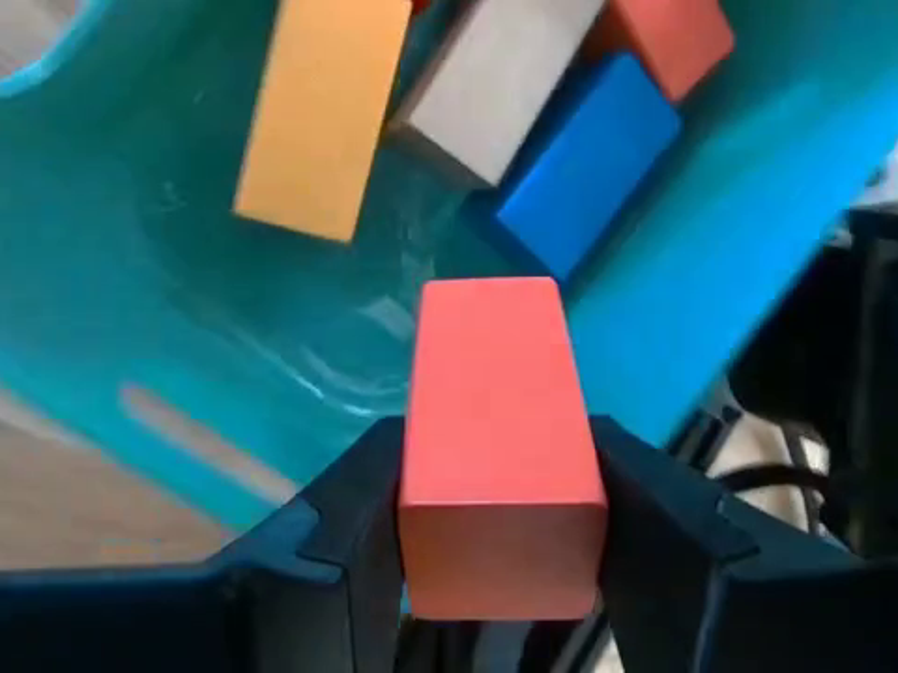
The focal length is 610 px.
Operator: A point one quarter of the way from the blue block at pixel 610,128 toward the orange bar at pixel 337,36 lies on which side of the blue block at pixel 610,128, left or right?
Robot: Left.
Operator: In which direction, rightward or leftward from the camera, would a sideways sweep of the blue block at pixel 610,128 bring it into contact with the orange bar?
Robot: Leftward.
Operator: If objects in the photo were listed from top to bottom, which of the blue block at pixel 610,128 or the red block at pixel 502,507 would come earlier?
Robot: The blue block.
